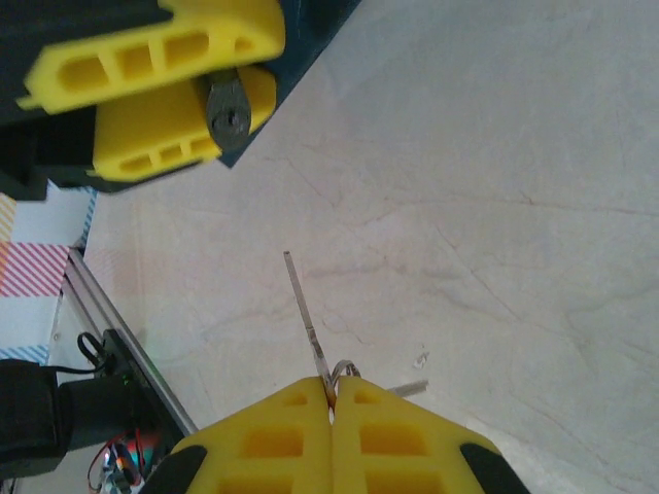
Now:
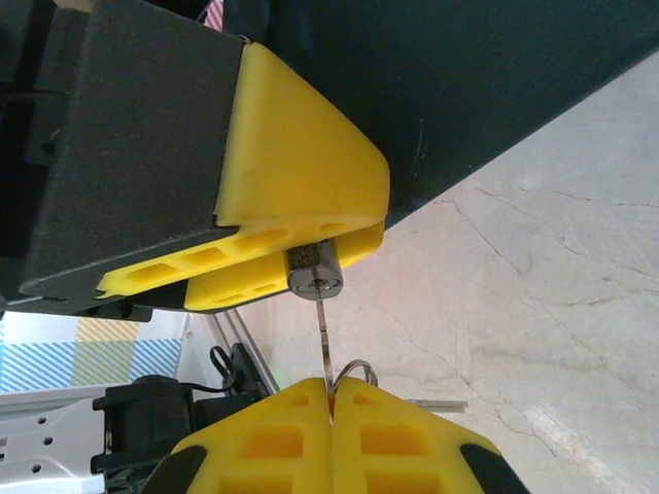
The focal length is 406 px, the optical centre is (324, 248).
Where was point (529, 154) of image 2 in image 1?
[336, 113]
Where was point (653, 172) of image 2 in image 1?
[407, 117]
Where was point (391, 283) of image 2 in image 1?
[243, 236]
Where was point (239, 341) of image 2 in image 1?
[110, 327]
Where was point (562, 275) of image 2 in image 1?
[360, 201]
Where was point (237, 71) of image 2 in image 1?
out of view
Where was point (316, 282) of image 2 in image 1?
moved
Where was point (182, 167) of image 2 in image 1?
out of view
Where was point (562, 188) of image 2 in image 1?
[357, 136]
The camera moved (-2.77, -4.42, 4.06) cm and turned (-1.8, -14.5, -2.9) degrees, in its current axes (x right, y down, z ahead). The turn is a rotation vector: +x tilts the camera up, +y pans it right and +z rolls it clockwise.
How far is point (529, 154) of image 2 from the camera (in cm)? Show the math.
Match in image 1: (336, 113)
Lens distortion: small
With the camera's turn undone = (336, 113) rotated by (1.8, 14.5, 2.9) degrees = (450, 96)
Disparity in x = 450 - 529 = -79 px
Pixels from centre = 450 - 324 = 126 px
Depth = (focal length * move right - pixels from centre * move ahead) / disparity = (406 * (-2.77) - 126 * 4.06) / (-79) = (-1124.62 - 511.56) / (-79) = -1636.18 / (-79) = 20.7 cm
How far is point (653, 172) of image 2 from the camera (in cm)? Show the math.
Match in image 1: (407, 117)
Lens distortion: small
With the camera's turn undone = (407, 117) rotated by (1.8, 14.5, 2.9) degrees = (532, 97)
Disparity in x = 532 - 653 = -121 px
Pixels from centre = 532 - 324 = 208 px
Depth = (focal length * move right - pixels from centre * move ahead) / disparity = (406 * (-2.77) - 208 * 4.06) / (-121) = (-1124.62 - 844.48) / (-121) = -1969.1 / (-121) = 16.3 cm
